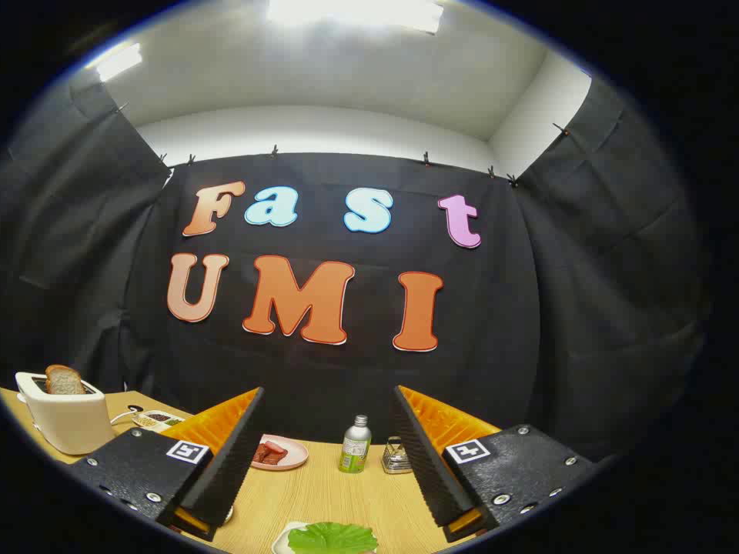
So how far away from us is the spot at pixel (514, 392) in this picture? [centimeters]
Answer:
about 78.3 centimeters
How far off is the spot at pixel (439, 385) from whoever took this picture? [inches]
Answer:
about 31.3 inches
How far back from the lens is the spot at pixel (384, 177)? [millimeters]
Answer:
about 1209 millimeters
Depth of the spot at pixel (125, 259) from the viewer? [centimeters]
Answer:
about 84.0 centimeters
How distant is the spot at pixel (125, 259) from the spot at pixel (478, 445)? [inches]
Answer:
about 59.5 inches
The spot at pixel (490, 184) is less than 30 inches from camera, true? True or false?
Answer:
false
